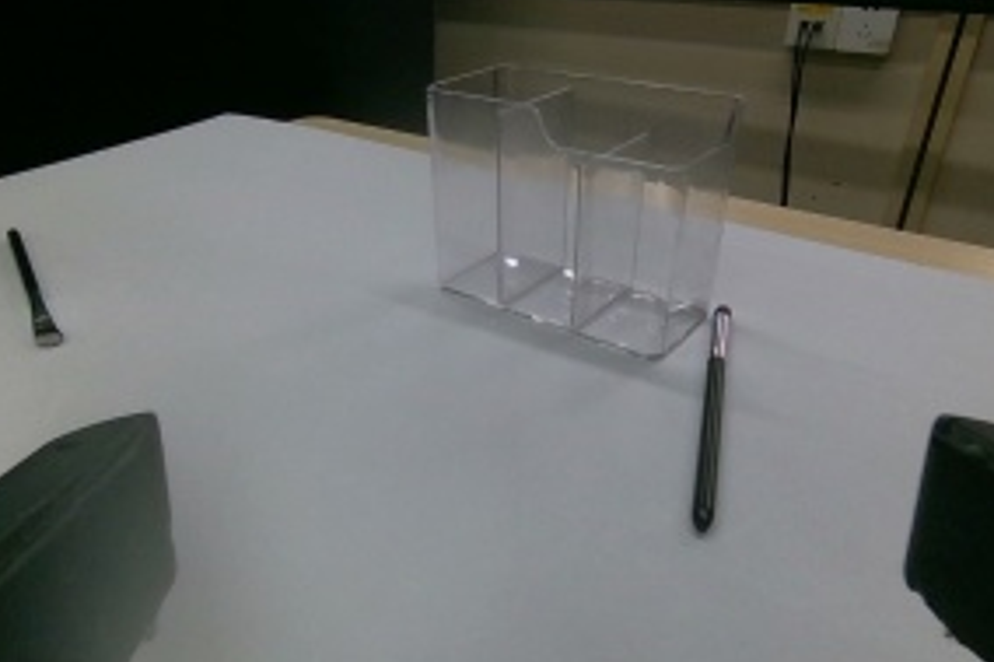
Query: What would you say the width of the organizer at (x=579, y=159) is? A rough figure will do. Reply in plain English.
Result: The organizer at (x=579, y=159) is approximately 5 inches in width.
